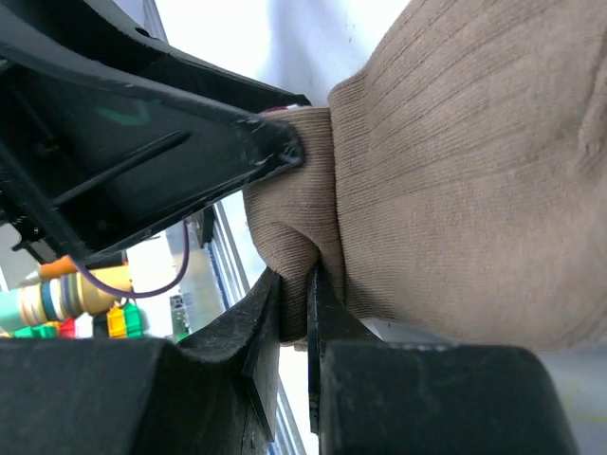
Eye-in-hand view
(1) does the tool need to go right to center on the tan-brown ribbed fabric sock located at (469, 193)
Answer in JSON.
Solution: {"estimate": true}
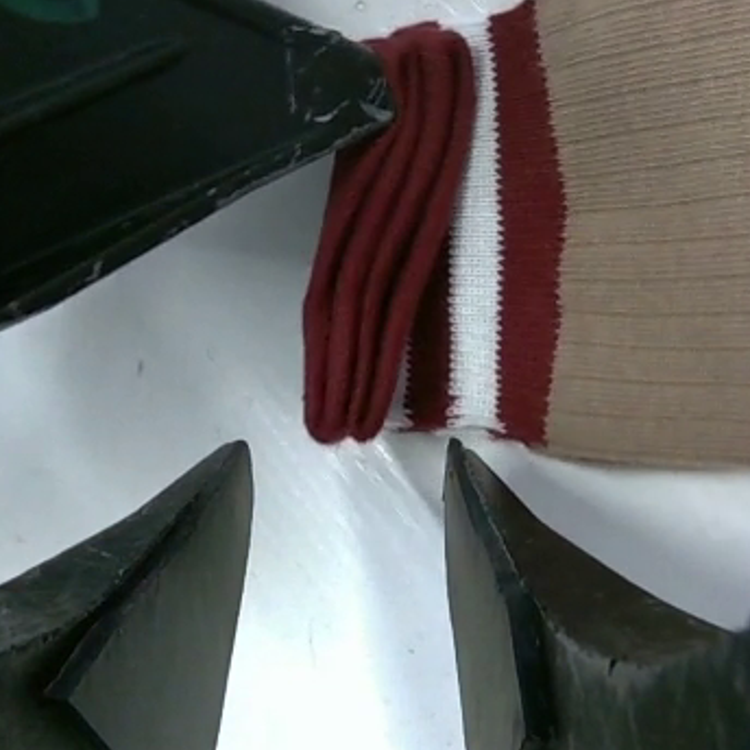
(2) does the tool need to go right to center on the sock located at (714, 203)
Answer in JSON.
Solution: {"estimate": true}
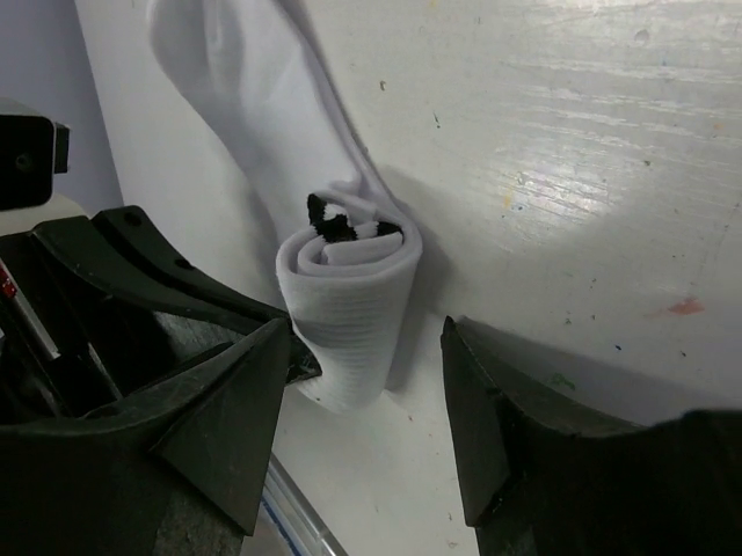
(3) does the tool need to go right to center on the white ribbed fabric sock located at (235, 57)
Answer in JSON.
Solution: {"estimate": false}
